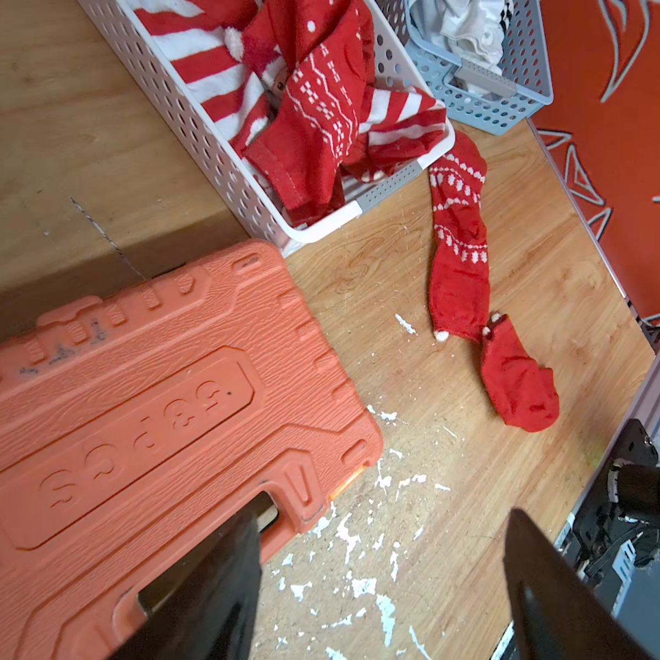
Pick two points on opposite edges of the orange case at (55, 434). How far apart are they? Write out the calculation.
Physical size ≈ 14.5 cm
Edges: (8, 342), (137, 590)
Apparent size = √((137 - 8)² + (590 - 342)²) = 280 px
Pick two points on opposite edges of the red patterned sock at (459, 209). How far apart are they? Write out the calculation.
Physical size ≈ 25.1 cm
Edges: (459, 132), (459, 336)
Apparent size = 336 - 132 = 204 px
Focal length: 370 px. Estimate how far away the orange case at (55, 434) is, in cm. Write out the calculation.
Distance = focal length × physical size / apparent size = 370 × 14.5 / 280 = 19.2 cm
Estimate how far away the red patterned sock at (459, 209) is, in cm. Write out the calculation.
Distance = focal length × physical size / apparent size = 370 × 25.1 / 204 = 45.5 cm
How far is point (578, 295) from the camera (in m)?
0.537
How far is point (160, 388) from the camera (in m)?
0.227
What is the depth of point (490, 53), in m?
0.436
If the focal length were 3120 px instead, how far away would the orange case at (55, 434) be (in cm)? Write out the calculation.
Distance = focal length × physical size / apparent size = 3120 × 14.5 / 280 = 161.6 cm
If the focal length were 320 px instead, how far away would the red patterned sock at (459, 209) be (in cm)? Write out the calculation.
Distance = focal length × physical size / apparent size = 320 × 25.1 / 204 = 39.4 cm
